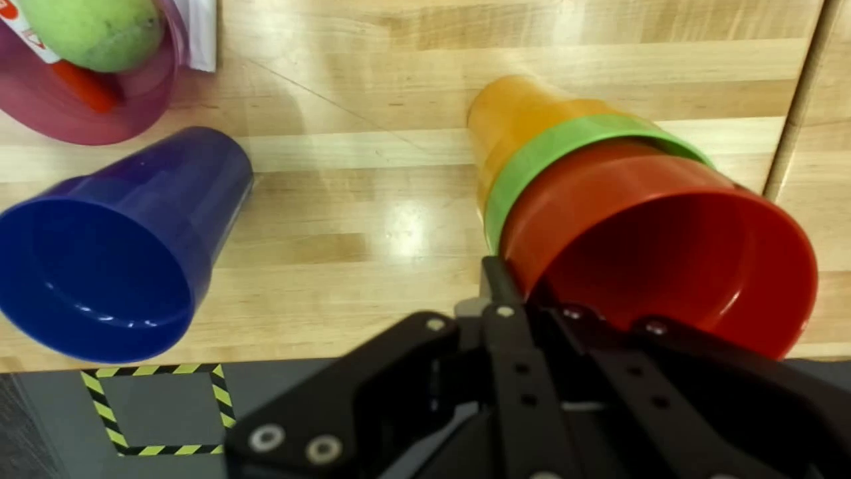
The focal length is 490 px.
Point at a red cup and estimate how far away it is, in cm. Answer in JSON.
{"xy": [636, 233], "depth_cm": 21.4}
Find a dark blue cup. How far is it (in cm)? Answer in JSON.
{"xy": [114, 240], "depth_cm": 25.1}
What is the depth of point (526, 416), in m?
0.08
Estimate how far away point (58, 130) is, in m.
0.29
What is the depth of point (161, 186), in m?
0.24
